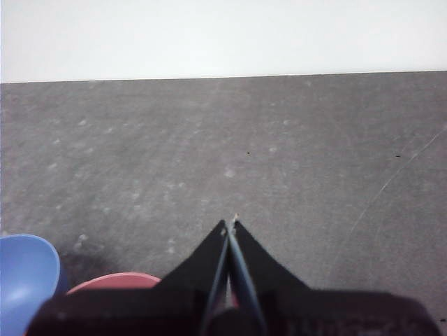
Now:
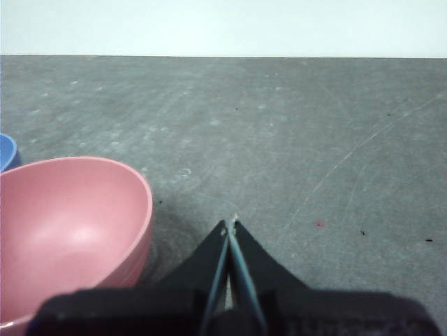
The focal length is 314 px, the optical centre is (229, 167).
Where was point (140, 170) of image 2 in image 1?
[168, 242]
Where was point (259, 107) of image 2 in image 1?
[270, 150]
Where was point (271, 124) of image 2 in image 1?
[284, 174]
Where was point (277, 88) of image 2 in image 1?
[285, 122]
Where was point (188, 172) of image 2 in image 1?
hidden
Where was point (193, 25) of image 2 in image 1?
[193, 48]
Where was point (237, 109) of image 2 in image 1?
[248, 154]
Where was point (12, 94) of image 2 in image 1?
[23, 141]
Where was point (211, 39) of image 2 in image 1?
[212, 60]
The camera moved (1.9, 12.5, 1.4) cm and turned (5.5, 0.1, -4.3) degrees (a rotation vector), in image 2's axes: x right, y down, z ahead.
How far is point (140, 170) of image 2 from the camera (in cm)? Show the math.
In image 1: (168, 242)
Lens distortion: small
Corrected for the turn = (168, 242) rotated by (-5.5, -0.1, 4.3) degrees = (159, 270)
Parallax in y = 270 - 170 = 100 px
Pixels from centre = 270 - 167 = 103 px
Depth = (focal length * move down - pixels from centre * move ahead) / parallax = (314 * 12.5 - 103 * 1.4) / 100 = (3925 - 144.2) / 100 = 3780.8 / 100 = 37.8 cm
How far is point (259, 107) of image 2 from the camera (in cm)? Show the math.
In image 1: (270, 150)
Lens distortion: small
Corrected for the turn = (270, 150) rotated by (-5.5, -0.1, 4.3) degrees = (269, 183)
Parallax in y = 183 - 107 = 76 px
Pixels from centre = 183 - 167 = 16 px
Depth = (focal length * move down - pixels from centre * move ahead) / parallax = (314 * 12.5 - 16 * 1.4) / 76 = (3925 - 22.4) / 76 = 3902.6 / 76 = 51.4 cm
